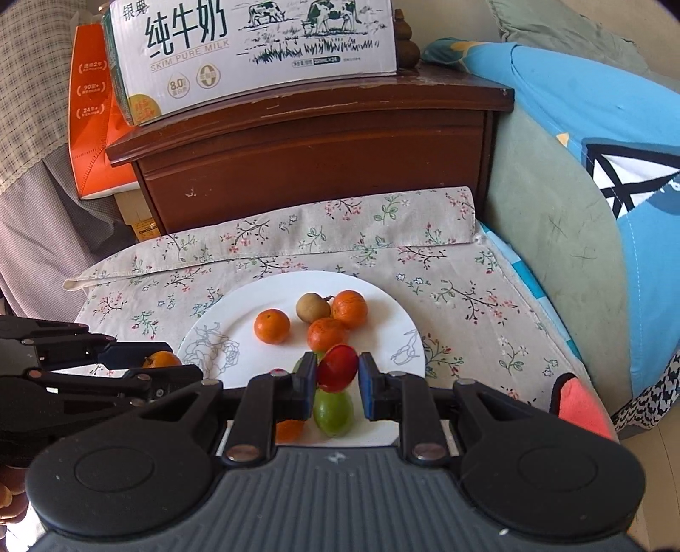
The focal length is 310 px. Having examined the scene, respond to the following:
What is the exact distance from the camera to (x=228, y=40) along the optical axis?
27.3 centimetres

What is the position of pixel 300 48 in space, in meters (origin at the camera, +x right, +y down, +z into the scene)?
(-0.041, -0.276, 0.291)

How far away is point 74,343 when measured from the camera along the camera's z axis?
0.144 m

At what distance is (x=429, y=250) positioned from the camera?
35.8 centimetres

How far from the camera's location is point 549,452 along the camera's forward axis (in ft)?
0.158

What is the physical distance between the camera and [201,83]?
0.304m

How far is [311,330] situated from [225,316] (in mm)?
94

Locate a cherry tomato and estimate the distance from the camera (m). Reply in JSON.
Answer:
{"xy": [338, 367], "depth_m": 0.137}

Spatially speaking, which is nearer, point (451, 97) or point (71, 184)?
point (451, 97)

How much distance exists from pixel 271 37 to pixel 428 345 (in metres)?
0.372

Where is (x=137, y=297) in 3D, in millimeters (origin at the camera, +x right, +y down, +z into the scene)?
(-248, 15, 341)

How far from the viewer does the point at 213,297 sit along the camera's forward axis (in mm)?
324

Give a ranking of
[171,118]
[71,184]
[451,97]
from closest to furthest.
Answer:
[451,97]
[171,118]
[71,184]

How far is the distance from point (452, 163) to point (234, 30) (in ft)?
1.032

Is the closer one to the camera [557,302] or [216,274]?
[557,302]

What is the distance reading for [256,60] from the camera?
29.5cm

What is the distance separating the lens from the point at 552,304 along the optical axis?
10.86 inches

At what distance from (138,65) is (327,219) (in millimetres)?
329
